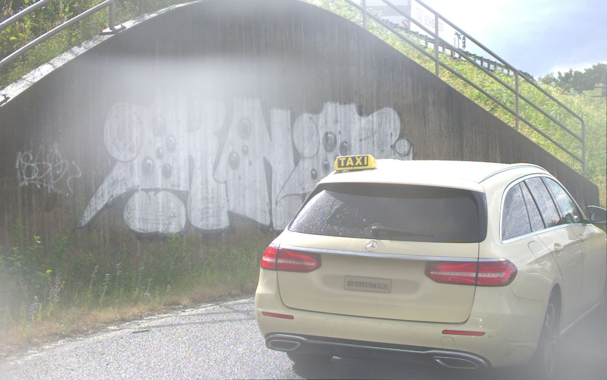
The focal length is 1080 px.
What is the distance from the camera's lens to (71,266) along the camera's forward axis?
11524 millimetres

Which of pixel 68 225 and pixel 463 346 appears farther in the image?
pixel 68 225

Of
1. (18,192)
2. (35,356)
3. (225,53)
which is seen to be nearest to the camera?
(35,356)

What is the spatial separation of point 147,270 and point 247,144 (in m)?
2.67

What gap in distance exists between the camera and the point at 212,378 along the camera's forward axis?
24.1 ft

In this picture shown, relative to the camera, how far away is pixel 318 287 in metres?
6.55

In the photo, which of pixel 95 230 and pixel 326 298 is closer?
pixel 326 298

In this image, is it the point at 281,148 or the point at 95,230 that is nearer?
the point at 95,230

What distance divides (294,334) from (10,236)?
5582 millimetres

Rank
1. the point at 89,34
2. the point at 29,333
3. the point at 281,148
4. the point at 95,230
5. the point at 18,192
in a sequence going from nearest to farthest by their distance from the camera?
the point at 29,333, the point at 18,192, the point at 95,230, the point at 89,34, the point at 281,148

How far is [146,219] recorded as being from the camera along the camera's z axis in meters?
13.3

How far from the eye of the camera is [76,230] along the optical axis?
12.2 metres

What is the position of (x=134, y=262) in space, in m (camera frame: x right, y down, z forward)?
(-1.83, 0.83, 11.84)

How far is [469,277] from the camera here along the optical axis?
242 inches

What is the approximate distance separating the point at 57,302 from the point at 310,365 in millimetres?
5156

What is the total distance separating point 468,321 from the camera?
6191 mm

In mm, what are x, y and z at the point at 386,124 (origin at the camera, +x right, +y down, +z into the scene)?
(1363, -980, 17289)

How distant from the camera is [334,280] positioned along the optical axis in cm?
650

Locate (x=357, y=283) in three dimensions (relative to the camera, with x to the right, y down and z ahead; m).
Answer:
(0.33, 0.57, 6.40)

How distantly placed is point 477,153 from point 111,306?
389 inches

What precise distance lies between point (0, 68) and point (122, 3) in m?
2.22

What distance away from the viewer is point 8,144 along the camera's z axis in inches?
446

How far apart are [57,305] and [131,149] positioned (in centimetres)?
274
